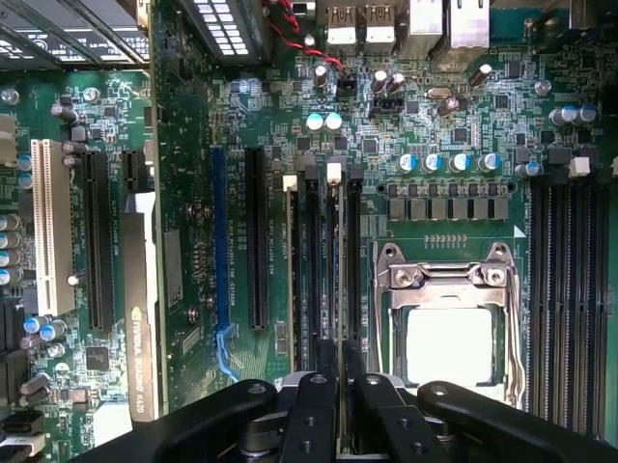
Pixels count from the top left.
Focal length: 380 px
[request] which of the white latches @ <333, 174> and the spot at <150, 330> does the camera see from farther away
Reply in plain English.
[reply] Measured from the camera, the farther of the white latches @ <333, 174> and the spot at <150, 330> is the white latches @ <333, 174>.
[request] which of the spot at <561, 153> and the spot at <182, 318> does the camera see from farther away
Reply in plain English.
[reply] Measured from the camera, the farther of the spot at <561, 153> and the spot at <182, 318> is the spot at <561, 153>.
[request] which of the spot at <181, 83> and the spot at <416, 332> does the camera see from farther away
Reply in plain English.
[reply] Measured from the camera, the farther of the spot at <181, 83> and the spot at <416, 332> is the spot at <416, 332>.
[request] For the log: distance between the processor socket @ <444, 319> and the white latches @ <333, 174>? Measure in inches. Reply in plain English.
[reply] A straight line from the processor socket @ <444, 319> to the white latches @ <333, 174> would be 3.6 inches long.
[request] From this vantage point, how far off is the spot at <42, 89>? Measure in inches. Reply in plain English.
[reply] From the lens, the spot at <42, 89> is about 7.6 inches away.
[request] Checking: how far is the processor socket @ <444, 319> from my camera right now? Measure in inches. Reply in plain English.
[reply] From the viewpoint of this photo, the processor socket @ <444, 319> is 7.5 inches away.
[request] Camera distance of the spot at <81, 49>? Measure in inches. Reply in plain English.
[reply] The spot at <81, 49> is at a depth of 6.8 inches.
